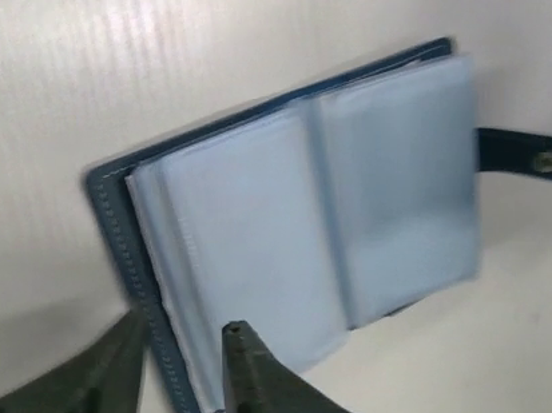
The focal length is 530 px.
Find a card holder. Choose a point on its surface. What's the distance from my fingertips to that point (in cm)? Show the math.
Where the fingertips would meet: at (185, 331), depth ≈ 14.9 cm
Card holder: at (277, 215), depth ≈ 18.2 cm
Forward = object depth - fingertip depth = 18.2 - 14.9 = 3.3 cm
Right of the fingertips ≈ 3.0 cm
Down from the fingertips ≈ -3.6 cm
Total distance = sqrt(forward^2 + right^2 + down^2) = sqrt(3.3^2 + 3.0^2 + (-3.6)^2) = 5.7 cm
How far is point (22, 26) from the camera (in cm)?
14.0
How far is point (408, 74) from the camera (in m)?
0.187
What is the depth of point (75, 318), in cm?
16.6
